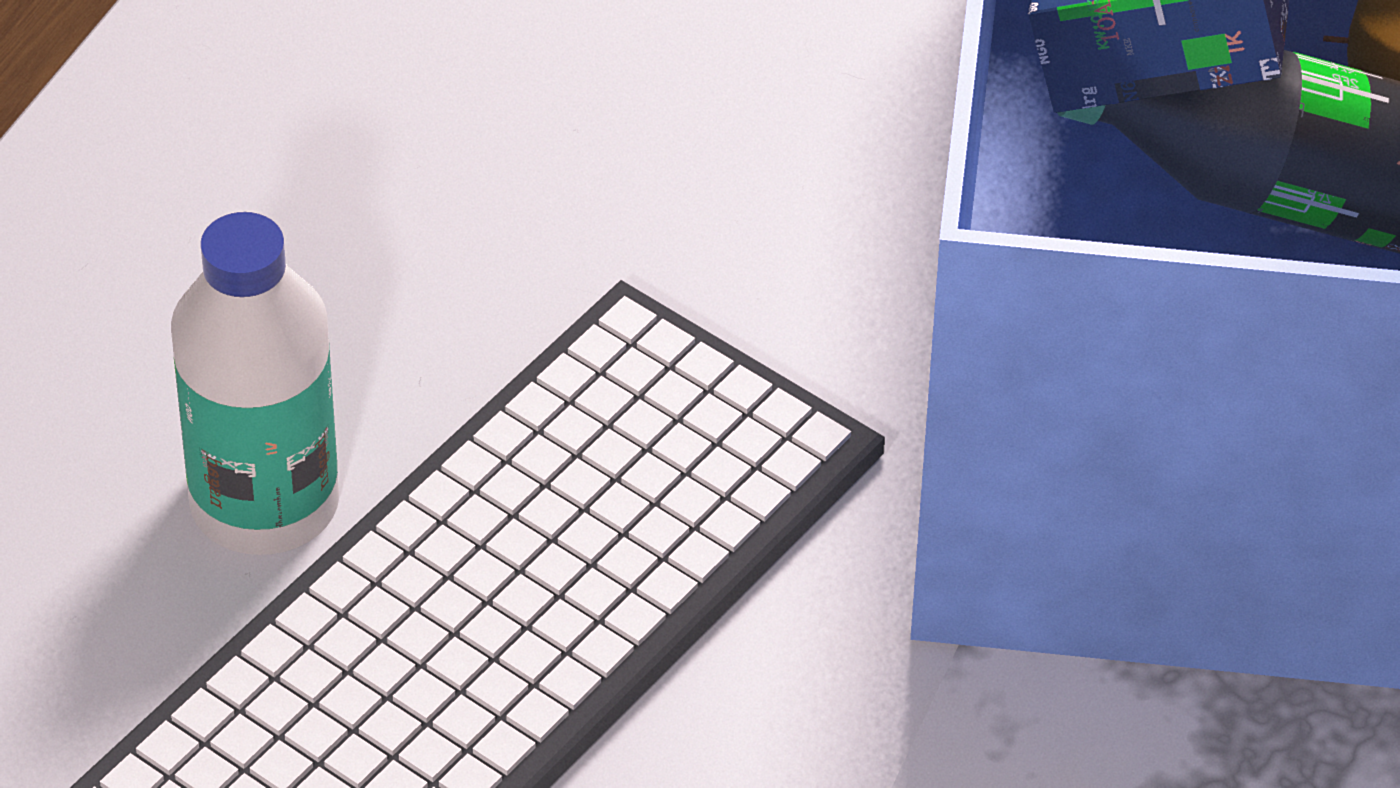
Prompt: At what distance from the camera does the bottle near (255,393) appear (meters)? Just the number.
Response: 1.77

Prompt: Estimate the camera's range to the spot at (1053,224). (Unit: meters) Just the number.
Response: 1.95

Prompt: What's the distance to the spot at (232,283) from the camera position (meters)? Just the number.
Response: 1.74

Prompt: What's the range from the camera to the spot at (45,335) (meters)? Just the number.
Response: 1.91

Prompt: camera to the spot at (1030,512) distance pls
(Unit: meters) Just the number.
Response: 1.75

Prompt: What's the distance to the spot at (829,688) from the camera position (meters)? Just the number.
Response: 1.80

Prompt: What's the distance to the spot at (1267,666) from the camera position (meters)? Just the number.
Response: 1.80

Prompt: How far off is the spot at (1255,153) from whoever took this picture (meters)? Just the number.
Response: 1.86

